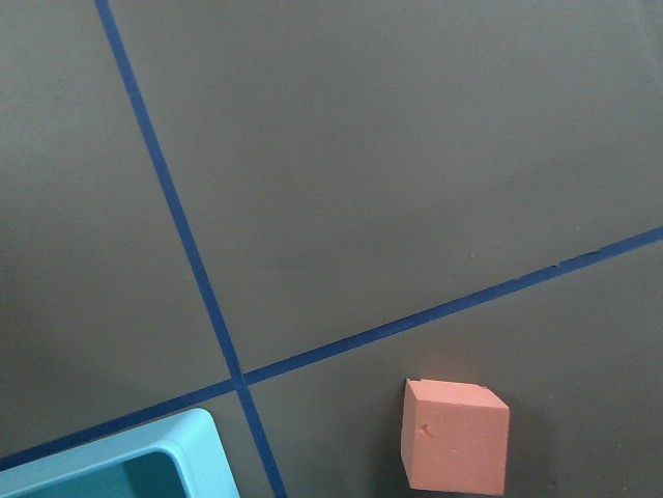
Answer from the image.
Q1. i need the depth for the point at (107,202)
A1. 38.2 centimetres.

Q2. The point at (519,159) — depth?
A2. 38.0 centimetres.

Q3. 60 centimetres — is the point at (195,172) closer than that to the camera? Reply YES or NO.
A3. YES.

